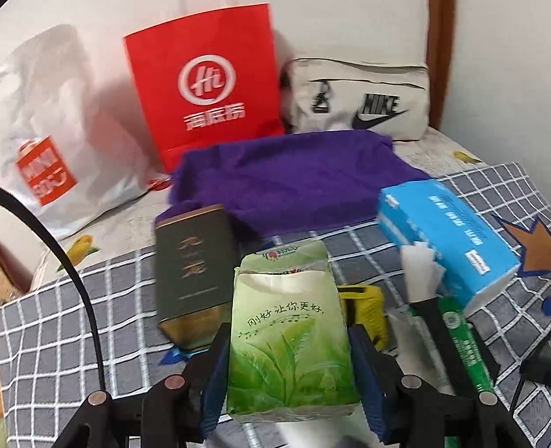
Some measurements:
**Find the distance between the checked quilted bed at 76,334 and the camera.
Options: 0.11 m | 0.23 m**
0.23 m

**How much distance separates the camera from the soft green plastic tissue pack at 292,343?
Options: 0.05 m | 0.09 m | 0.03 m | 0.18 m**
0.09 m

**Which is closest to the camera between the spot at pixel 342,351 and the spot at pixel 385,423?
Options: the spot at pixel 385,423 | the spot at pixel 342,351**
the spot at pixel 385,423

